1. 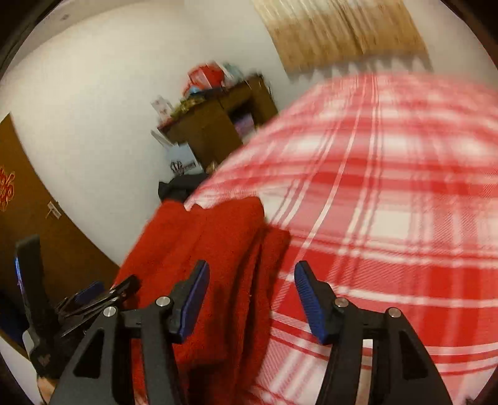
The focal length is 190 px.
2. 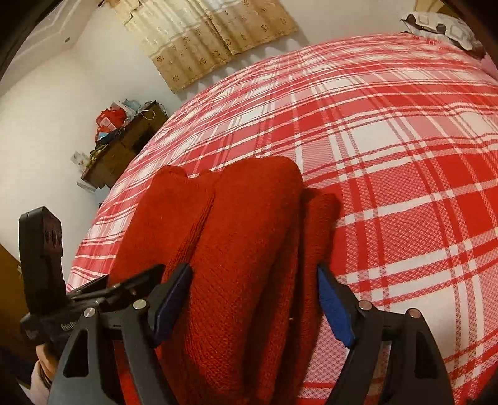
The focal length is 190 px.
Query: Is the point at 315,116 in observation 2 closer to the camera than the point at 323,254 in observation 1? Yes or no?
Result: no
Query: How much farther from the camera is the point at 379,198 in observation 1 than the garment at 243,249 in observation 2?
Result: 64 mm
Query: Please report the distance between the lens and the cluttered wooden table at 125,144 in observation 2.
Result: roughly 1575 mm
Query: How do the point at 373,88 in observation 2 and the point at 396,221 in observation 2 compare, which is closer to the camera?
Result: the point at 396,221 in observation 2
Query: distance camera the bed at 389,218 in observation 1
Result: roughly 146 mm
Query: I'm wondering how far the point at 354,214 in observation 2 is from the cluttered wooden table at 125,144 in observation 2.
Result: roughly 2141 mm
